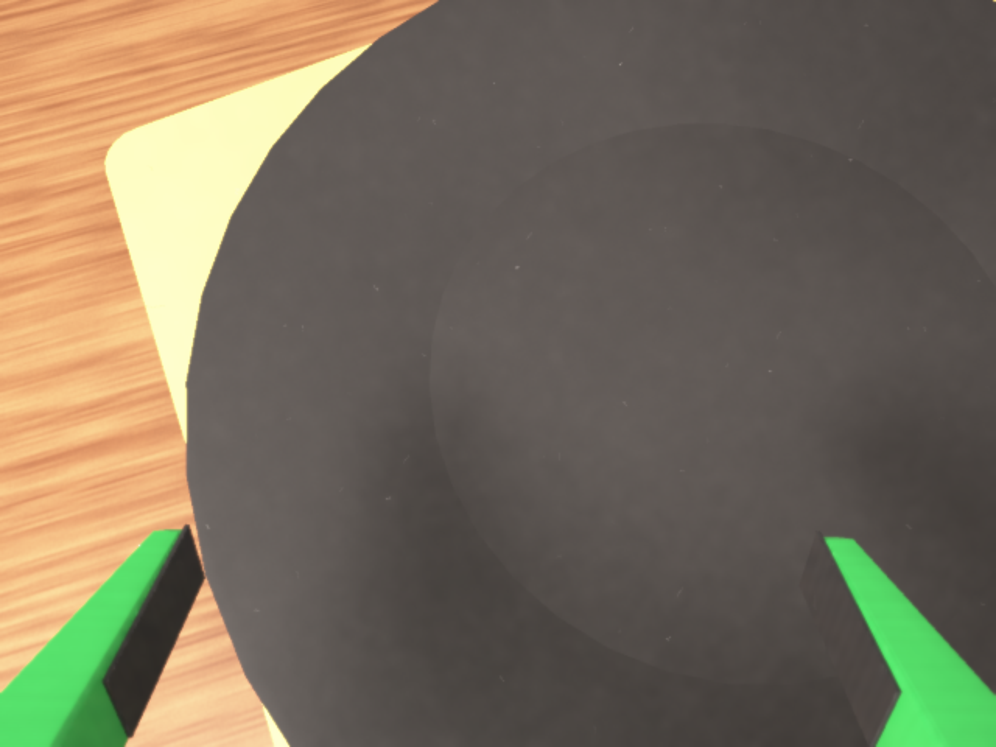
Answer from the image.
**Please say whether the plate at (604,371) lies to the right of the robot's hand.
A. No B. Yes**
B. Yes

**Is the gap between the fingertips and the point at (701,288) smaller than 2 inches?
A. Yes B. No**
B. No

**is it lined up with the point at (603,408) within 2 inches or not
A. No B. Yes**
B. Yes

